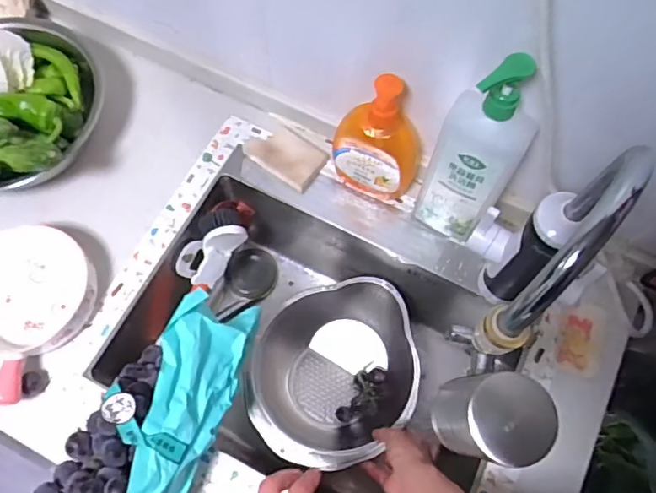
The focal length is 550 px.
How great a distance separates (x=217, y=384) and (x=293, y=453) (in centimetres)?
18.0

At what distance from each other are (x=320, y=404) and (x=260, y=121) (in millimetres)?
416

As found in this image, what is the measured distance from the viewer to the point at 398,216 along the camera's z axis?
29.39 inches

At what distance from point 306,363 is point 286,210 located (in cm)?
23.2

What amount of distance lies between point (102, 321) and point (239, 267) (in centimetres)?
23.7

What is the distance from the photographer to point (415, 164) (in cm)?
66.9

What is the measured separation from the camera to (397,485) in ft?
1.942

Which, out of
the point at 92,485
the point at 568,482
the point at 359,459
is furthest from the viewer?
the point at 359,459

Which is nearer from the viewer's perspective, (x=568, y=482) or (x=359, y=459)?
(x=568, y=482)

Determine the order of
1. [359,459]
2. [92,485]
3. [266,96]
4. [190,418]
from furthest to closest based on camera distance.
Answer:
[266,96] > [359,459] > [190,418] > [92,485]

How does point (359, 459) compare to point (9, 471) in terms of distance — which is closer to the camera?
point (359, 459)

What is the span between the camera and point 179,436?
525 millimetres

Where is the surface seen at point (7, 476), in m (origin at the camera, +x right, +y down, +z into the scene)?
(-0.743, 0.532, 1.268)

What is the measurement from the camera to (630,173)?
325 millimetres

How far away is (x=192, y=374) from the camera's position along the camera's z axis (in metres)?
0.552

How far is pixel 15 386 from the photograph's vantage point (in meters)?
0.600

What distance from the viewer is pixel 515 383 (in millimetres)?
355

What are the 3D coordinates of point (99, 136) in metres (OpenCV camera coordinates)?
(-0.315, -0.152, 0.756)

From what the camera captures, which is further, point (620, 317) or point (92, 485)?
point (620, 317)

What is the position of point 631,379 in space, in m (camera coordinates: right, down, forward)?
(0.397, 0.174, 0.718)

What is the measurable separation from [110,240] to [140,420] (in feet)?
0.912

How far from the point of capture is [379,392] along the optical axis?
2.599 ft

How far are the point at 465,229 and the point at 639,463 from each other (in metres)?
0.367
